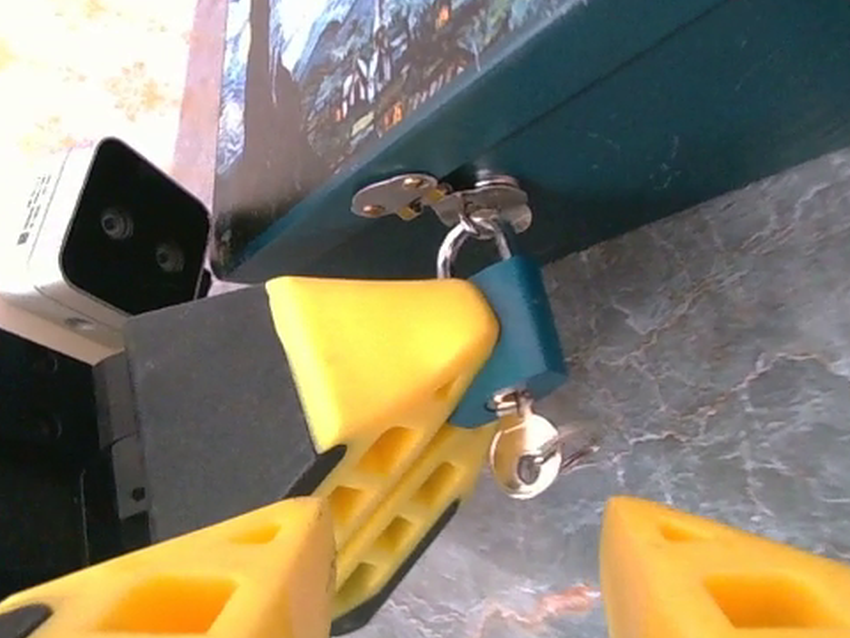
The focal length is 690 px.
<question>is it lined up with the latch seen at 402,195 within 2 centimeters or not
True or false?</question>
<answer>false</answer>
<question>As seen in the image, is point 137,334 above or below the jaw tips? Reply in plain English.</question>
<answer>Point 137,334 appears above the jaw tips in the image.</answer>
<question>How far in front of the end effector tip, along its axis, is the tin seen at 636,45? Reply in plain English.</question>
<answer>Measured along the approach axis, the fingertips are short of the tin seen at 636,45 by 2.8 centimeters.</answer>
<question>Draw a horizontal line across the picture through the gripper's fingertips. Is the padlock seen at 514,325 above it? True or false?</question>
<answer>True.</answer>
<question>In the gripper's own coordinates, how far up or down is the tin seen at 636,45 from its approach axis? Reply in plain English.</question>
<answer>The vertical component of the tin seen at 636,45's offset from the gripper axis, in the wrist image, is 5.9 centimeters up.</answer>
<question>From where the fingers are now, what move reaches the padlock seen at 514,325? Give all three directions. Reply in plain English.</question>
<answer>The three-part move needed to put the fingertips on the padlock seen at 514,325 is 0.8 centimeters to the right, 0.8 centimeters up and 4.1 centimeters forward.</answer>
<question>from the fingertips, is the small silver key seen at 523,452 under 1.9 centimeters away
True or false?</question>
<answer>false</answer>
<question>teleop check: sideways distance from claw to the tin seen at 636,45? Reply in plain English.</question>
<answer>The left-right offset of the tin seen at 636,45 with respect to the end effector is 2.3 centimeters to the right.</answer>
